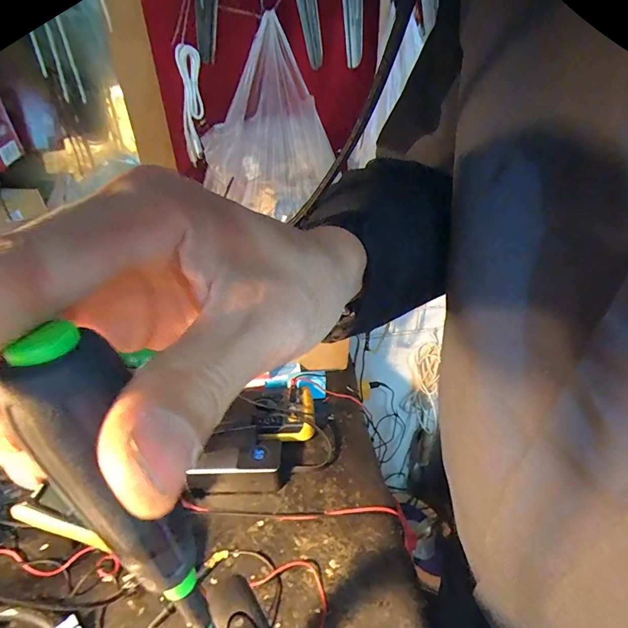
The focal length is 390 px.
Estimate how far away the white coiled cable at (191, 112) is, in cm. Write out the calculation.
Endpoints: (186, 44), (195, 166)
Real size ~ 16.6 cm
Apparent size = sqrt((195 - 186)**2 + (166 - 44)**2) = 122 px
Distance from the camera = focal length * real size / apparent size = 390 * 16.6 / 122 = 53.1 cm
